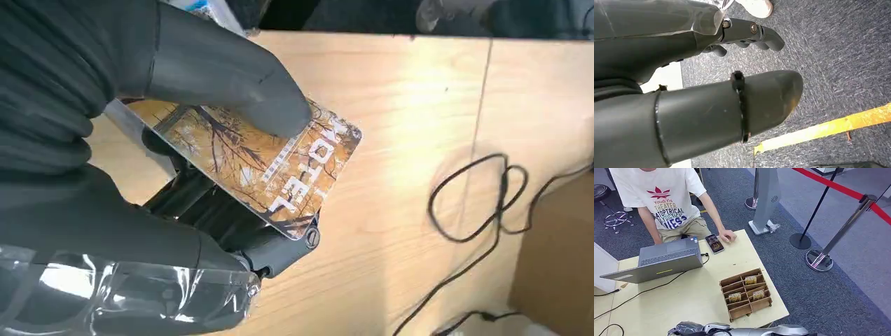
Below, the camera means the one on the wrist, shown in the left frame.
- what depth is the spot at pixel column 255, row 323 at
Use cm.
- 26.8 cm
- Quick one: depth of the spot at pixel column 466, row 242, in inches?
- 15.9 in
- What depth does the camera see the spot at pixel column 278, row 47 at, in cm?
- 21.9 cm
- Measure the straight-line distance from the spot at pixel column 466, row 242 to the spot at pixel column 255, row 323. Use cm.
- 29.9 cm
